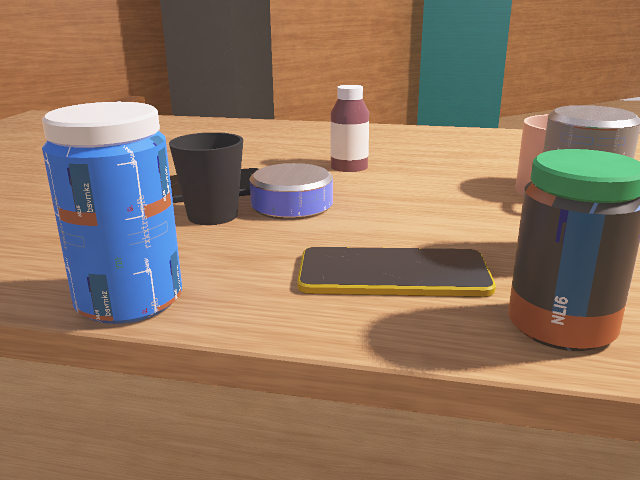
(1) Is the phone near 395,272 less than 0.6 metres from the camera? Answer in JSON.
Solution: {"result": true}
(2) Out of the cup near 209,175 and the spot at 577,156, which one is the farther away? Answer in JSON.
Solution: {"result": "cup near 209,175"}
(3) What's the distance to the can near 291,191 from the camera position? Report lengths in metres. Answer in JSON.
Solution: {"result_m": 0.580}
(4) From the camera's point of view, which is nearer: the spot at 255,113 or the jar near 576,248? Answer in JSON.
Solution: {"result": "jar near 576,248"}
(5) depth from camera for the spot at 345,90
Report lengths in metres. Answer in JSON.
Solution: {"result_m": 0.709}
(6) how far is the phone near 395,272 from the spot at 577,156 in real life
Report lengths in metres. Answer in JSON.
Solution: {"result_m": 0.158}
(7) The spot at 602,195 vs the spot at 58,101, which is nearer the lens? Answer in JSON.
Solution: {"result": "spot at 602,195"}
